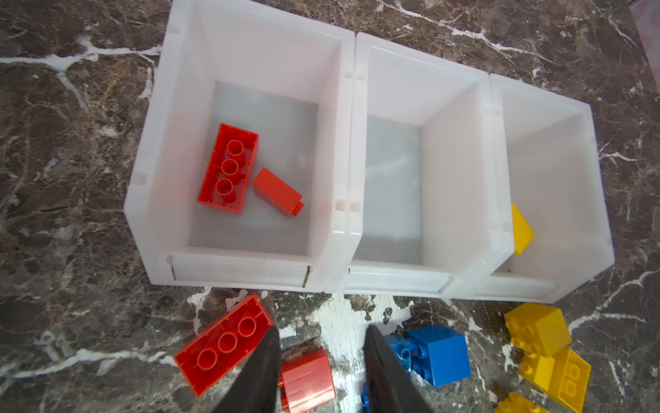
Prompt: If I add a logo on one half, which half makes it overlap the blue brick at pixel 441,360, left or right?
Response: right

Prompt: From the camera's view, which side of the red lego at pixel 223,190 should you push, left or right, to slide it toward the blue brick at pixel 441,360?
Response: left

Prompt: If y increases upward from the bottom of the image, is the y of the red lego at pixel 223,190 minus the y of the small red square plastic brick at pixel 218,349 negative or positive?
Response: positive

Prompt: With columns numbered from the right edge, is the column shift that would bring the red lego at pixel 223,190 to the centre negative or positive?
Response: negative

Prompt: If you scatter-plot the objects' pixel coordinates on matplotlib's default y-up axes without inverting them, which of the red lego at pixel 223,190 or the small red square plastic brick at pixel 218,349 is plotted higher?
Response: the small red square plastic brick

